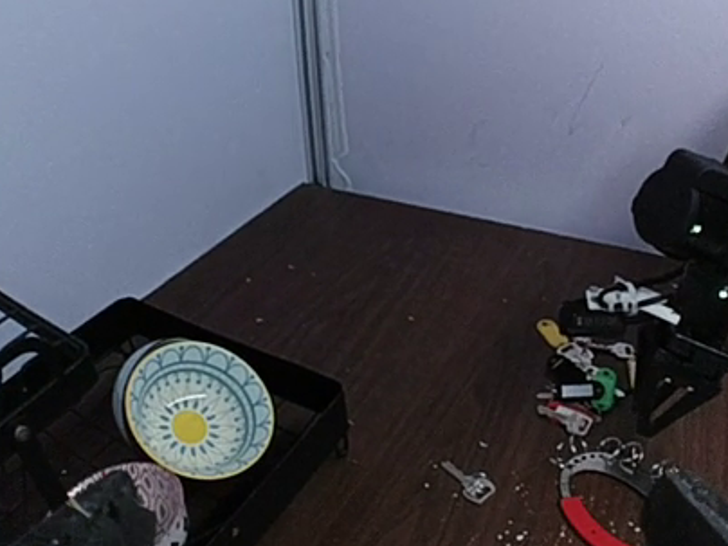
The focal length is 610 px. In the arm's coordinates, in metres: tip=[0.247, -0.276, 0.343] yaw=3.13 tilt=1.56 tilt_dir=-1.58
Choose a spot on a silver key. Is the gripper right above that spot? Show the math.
Silver key: at (478, 489)
Going straight down, the gripper lands: below the picture
Offset right in the picture ~ 0.050 m
Offset up in the picture ~ 0.252 m
Picture right, in the arm's axes = (cos(yaw), sin(yaw)) = (cos(3.13), sin(3.13)) = (-1.000, 0.012)
Picture up, in the arm's axes = (-sin(yaw), cos(yaw)) = (-0.012, -1.000)
Move = offset right * picture right + offset up * picture up = 0.050 * (-1.000, 0.012) + 0.252 * (-0.012, -1.000) = (-0.053, -0.251) m
Target = tip + move = (0.247, -0.276) + (-0.053, -0.251) = (0.194, -0.527) m
Distance to move = sqrt((-0.053)**2 + (-0.251)**2) = 0.257 m
Lined up (within 0.02 m)? 0.257 >= 0.02, so no
